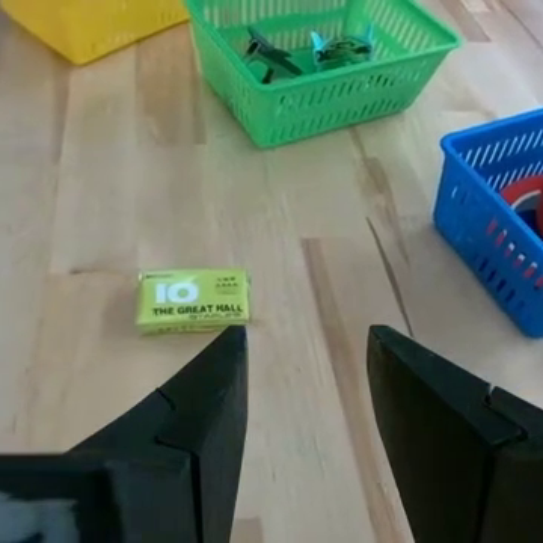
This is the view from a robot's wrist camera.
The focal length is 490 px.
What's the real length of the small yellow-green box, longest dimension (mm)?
50

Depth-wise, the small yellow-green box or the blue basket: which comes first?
small yellow-green box

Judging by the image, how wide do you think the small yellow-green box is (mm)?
29

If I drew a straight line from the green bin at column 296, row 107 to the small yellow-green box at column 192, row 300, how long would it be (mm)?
139

